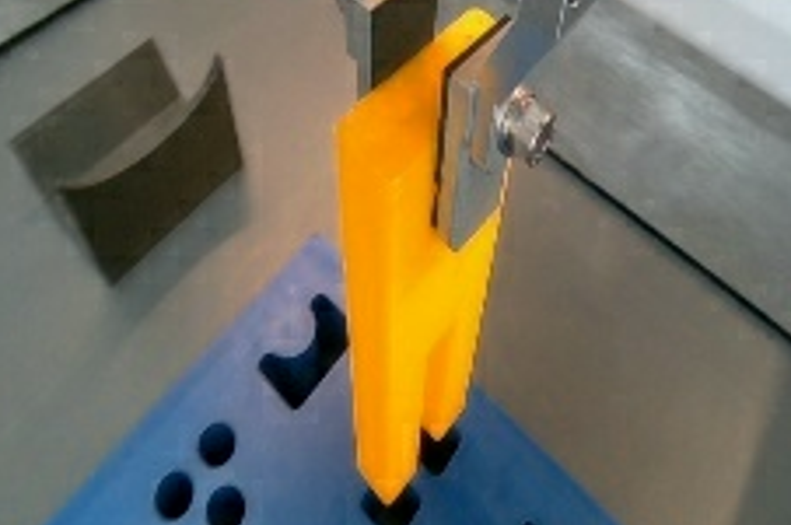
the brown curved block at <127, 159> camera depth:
41.8 centimeters
